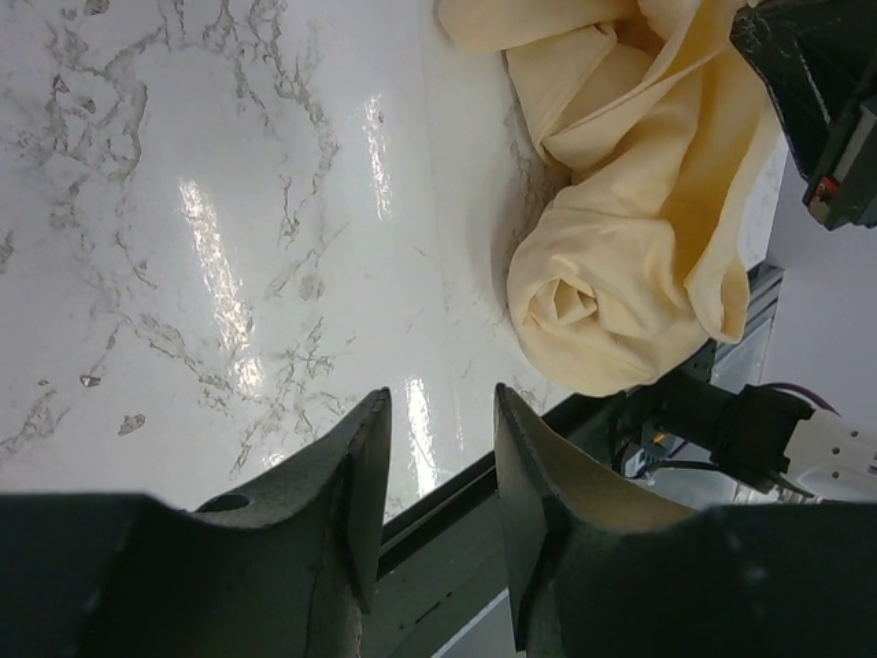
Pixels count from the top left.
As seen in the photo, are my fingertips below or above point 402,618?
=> Above.
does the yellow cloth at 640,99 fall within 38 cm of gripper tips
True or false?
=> True.
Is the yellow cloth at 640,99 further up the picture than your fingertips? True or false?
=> True.
